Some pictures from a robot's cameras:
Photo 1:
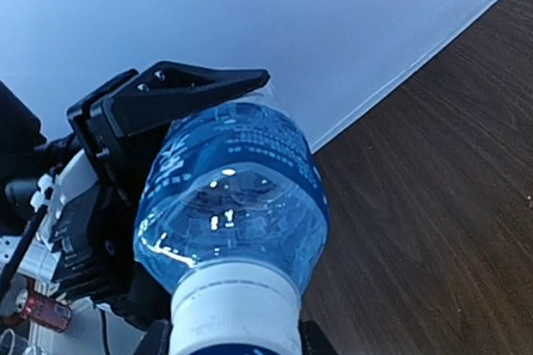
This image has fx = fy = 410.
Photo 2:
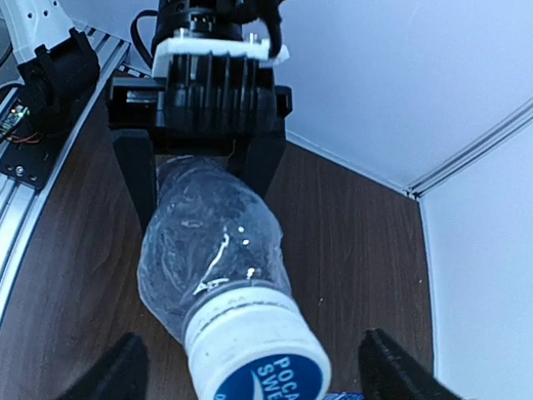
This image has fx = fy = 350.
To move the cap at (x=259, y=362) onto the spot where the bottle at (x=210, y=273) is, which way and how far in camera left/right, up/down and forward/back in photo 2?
Left by 13 mm / up by 10 mm / forward by 31 mm

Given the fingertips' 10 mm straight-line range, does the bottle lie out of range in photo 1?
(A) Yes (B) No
(A)

